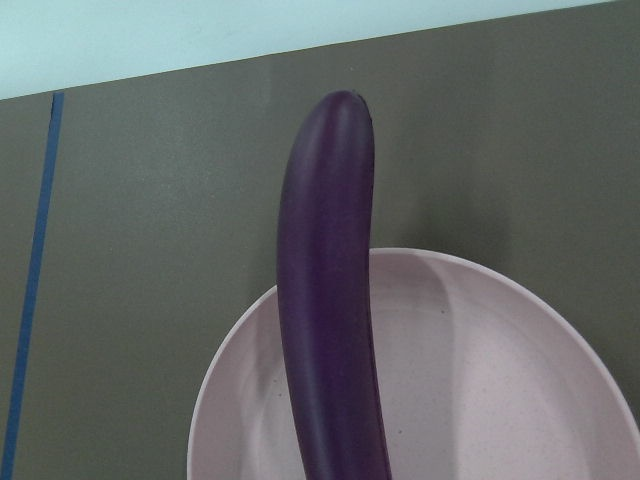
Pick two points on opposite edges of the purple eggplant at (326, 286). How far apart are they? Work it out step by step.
Real span: about 3.8 cm
Opposite edges: (278, 289), (368, 285)
Span in pixels = sqrt((368 - 278)^2 + (289 - 285)^2) = 90 px
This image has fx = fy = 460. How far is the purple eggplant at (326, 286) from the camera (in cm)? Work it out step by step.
Distance from the camera = focal length * real span / span in pixels = 460 * 3.8 / 90 = 19.4 cm
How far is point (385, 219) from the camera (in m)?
0.256
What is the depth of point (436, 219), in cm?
24.8
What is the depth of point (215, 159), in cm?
29.8
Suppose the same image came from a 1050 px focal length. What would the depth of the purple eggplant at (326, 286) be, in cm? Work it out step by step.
Distance from the camera = focal length * real span / span in pixels = 1050 * 3.8 / 90 = 44.3 cm
